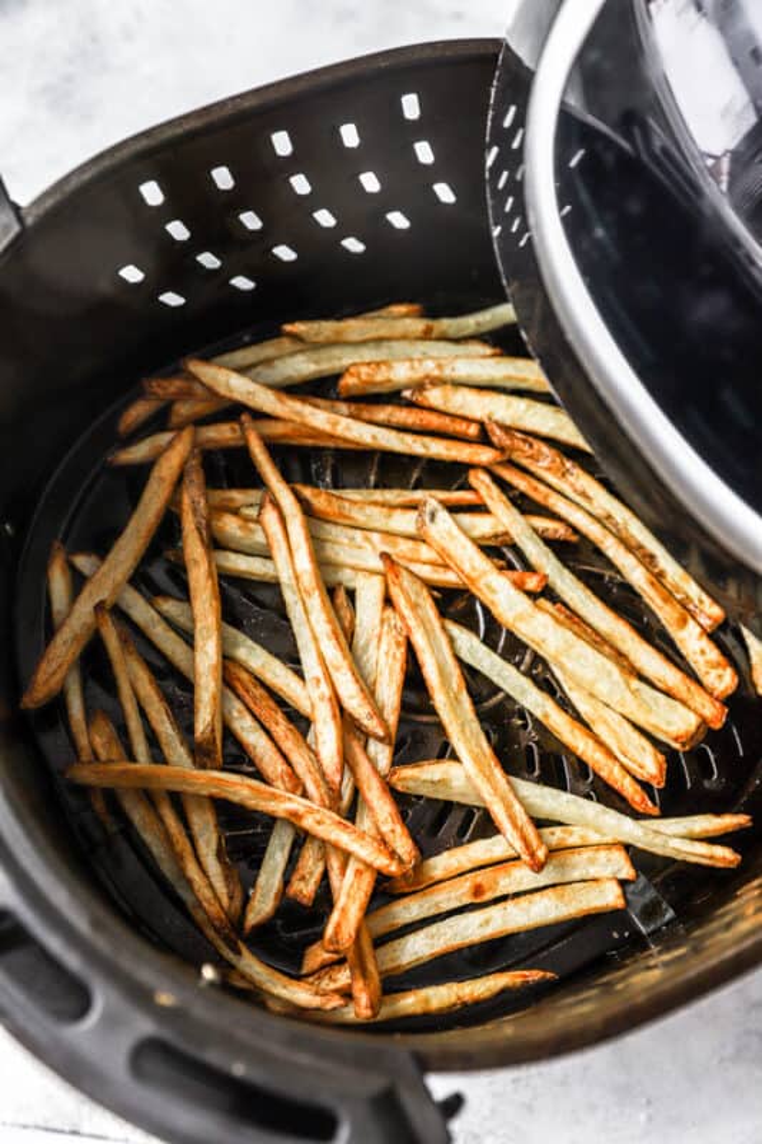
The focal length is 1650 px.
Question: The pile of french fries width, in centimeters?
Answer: 19.5 cm

